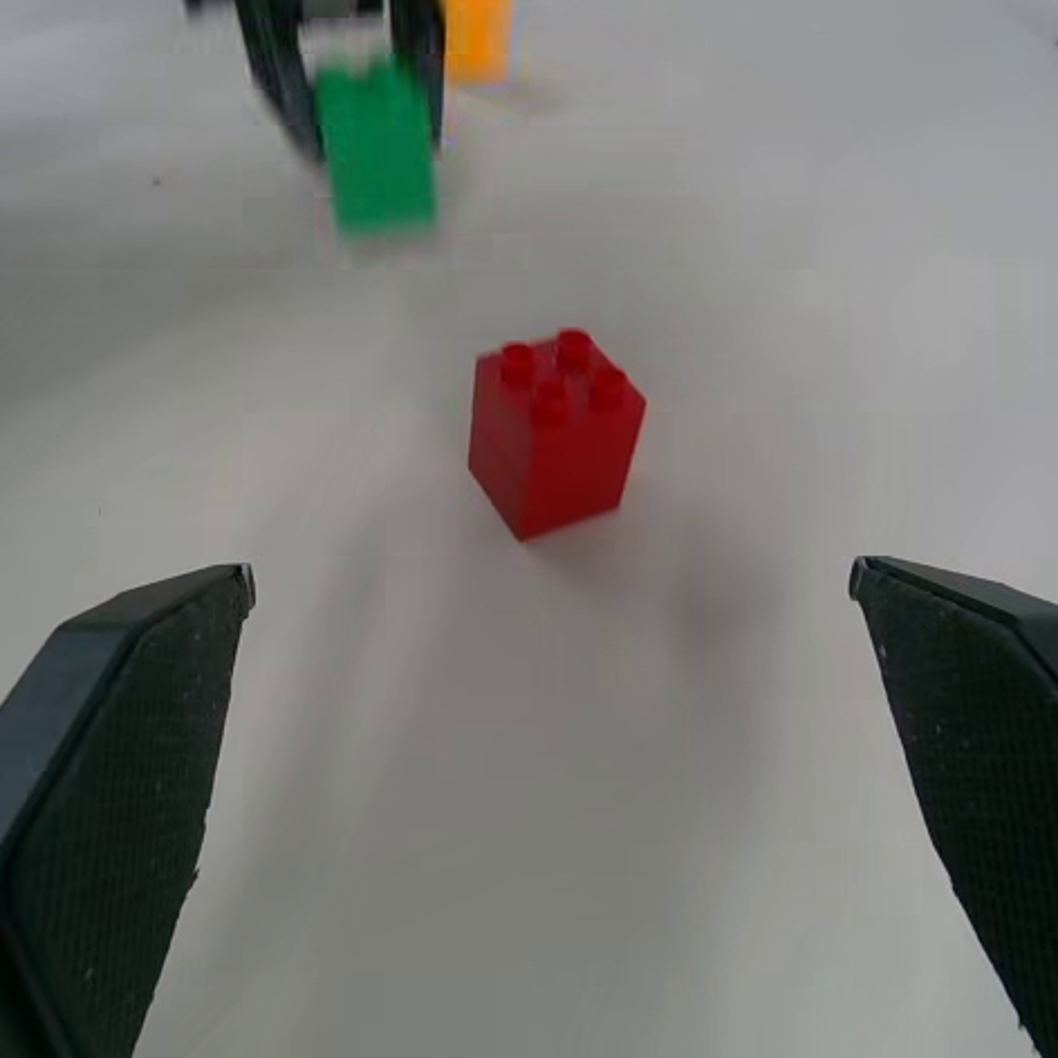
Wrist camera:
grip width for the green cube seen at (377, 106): 2.9 cm
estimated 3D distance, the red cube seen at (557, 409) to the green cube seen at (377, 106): 11.3 cm
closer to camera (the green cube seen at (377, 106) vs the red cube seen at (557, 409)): the red cube
